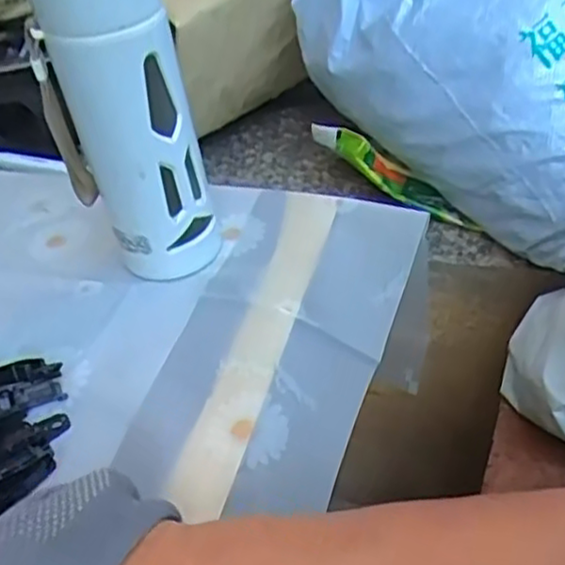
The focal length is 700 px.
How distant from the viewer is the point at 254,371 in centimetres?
42.3

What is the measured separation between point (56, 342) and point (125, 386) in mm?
60

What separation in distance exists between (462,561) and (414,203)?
0.432 metres

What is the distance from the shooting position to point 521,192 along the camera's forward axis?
0.566m

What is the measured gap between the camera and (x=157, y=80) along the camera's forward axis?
1.388 ft

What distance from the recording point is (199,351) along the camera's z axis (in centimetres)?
44.1

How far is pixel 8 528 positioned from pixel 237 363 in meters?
0.166

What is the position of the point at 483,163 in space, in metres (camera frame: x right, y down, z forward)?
(0.166, -0.098, 0.577)

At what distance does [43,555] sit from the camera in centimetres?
28.5

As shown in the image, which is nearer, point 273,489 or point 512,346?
point 273,489

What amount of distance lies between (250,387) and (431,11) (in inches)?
13.86

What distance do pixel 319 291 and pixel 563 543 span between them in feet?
0.774

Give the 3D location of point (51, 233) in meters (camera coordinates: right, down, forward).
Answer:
(-0.177, -0.037, 0.559)

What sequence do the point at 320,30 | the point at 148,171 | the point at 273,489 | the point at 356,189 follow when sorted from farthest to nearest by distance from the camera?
1. the point at 356,189
2. the point at 320,30
3. the point at 148,171
4. the point at 273,489

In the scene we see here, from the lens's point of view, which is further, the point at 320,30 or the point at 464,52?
the point at 320,30

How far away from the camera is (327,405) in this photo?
43.0 cm

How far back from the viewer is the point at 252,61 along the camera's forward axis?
2.446 feet

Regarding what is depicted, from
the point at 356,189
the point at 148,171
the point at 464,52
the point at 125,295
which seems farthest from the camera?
the point at 356,189

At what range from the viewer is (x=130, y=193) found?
456mm

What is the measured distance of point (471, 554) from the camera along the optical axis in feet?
0.956

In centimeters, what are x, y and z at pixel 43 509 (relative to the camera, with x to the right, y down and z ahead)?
(-10.2, 9.7, 30.3)

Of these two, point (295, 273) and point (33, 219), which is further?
point (33, 219)

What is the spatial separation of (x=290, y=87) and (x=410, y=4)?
30.6 centimetres
